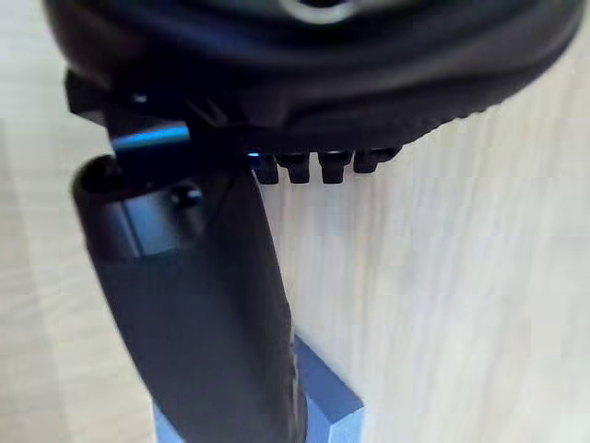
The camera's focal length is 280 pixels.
distance camera the spot at (x=553, y=360)
A rough figure will do.
Answer: 132 mm
If I'm looking through this camera, how far away is the spot at (x=261, y=376)? A rough figure will do.
Answer: 66 mm
At what distance from the camera does the spot at (x=430, y=389) appear? A rough figure will do.
Answer: 190 mm
Which object has the greater depth, the spot at (x=308, y=319) or the spot at (x=535, y=260)?
Answer: the spot at (x=308, y=319)
how far away is the spot at (x=260, y=330) from the camera in this shot
A rough figure will do.
Answer: 65 mm
what is distance of the spot at (x=577, y=269) to the camera
A rough figure will do.
Answer: 123 mm
